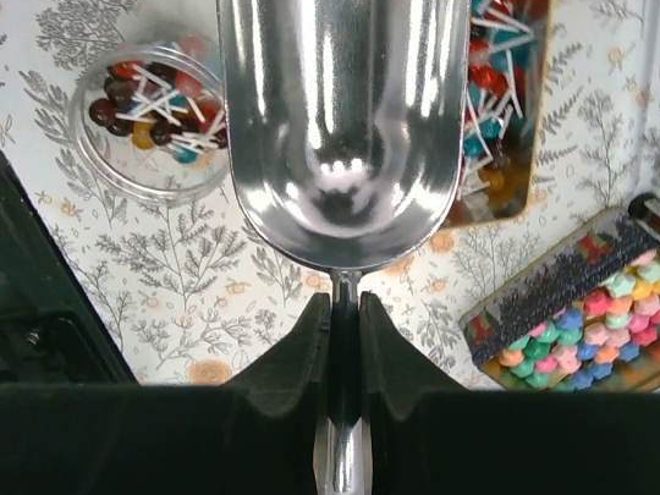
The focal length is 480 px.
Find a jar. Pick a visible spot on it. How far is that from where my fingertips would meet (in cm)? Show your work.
Where the fingertips would meet: at (348, 304), depth ≈ 14.9 cm
Jar: at (147, 105), depth ≈ 25.7 cm
Ahead = object depth - fingertip depth = 25.7 - 14.9 = 10.8 cm
Right of the fingertips ≈ -10.9 cm
Down from the fingertips ≈ -9.3 cm
Distance = √(ahead² + right² + down²) = √(10.8² + (-10.9)² + (-9.3)²) = 17.9 cm
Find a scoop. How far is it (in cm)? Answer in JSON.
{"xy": [345, 36], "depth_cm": 10.9}
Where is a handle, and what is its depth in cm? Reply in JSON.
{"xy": [345, 389], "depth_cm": 10.9}
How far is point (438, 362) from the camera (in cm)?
46.4
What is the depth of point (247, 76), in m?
0.118
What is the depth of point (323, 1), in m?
0.106
